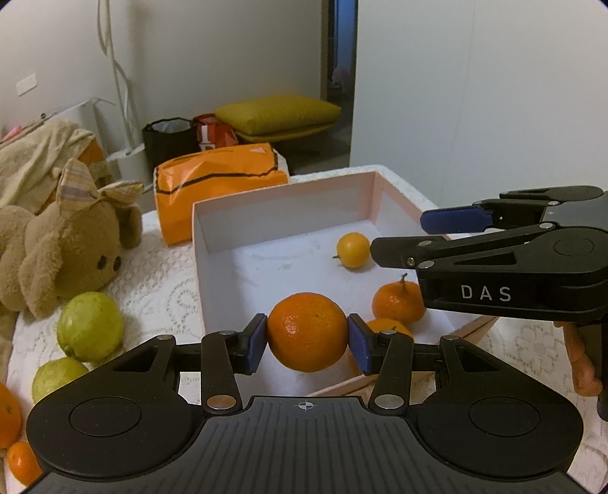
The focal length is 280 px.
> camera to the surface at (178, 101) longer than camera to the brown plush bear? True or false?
True.
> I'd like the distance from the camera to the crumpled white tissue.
This photo doesn't show any crumpled white tissue.
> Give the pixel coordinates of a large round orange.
(307, 331)
